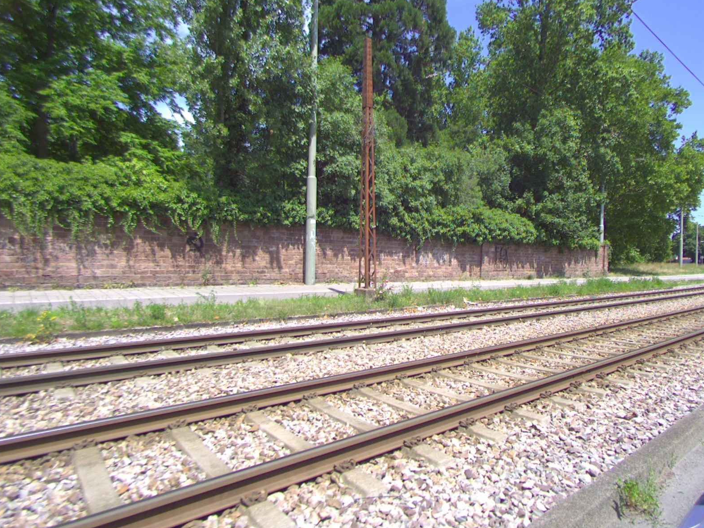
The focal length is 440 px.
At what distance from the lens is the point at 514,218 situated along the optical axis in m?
24.0

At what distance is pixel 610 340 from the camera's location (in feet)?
26.2

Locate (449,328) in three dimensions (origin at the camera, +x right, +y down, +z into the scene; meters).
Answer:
(1.83, 1.17, 8.22)

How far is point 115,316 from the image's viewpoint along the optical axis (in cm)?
840

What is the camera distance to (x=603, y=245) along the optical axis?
31.4m

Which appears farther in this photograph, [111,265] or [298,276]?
[298,276]

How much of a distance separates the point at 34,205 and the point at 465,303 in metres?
11.7

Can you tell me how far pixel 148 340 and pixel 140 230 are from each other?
7057mm

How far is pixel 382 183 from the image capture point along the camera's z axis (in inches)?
697

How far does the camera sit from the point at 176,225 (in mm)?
13840

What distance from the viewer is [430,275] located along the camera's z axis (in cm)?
2073

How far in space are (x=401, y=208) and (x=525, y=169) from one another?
37.4 feet

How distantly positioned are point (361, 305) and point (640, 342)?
603cm

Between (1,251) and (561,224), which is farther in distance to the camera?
(561,224)

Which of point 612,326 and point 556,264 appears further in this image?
point 556,264

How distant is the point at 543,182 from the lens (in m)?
25.8

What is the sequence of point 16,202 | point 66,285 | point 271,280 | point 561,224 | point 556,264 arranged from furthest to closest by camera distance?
point 556,264
point 561,224
point 271,280
point 66,285
point 16,202

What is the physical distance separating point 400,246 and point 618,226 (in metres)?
27.2

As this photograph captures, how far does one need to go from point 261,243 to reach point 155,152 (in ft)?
32.3

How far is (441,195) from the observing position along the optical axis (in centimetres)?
2127

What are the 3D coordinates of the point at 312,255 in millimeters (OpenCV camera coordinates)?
(-1404, -287, 16133)

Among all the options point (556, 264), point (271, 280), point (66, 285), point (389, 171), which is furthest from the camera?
point (556, 264)

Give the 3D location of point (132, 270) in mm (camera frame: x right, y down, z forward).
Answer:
(-6419, 170, 13380)
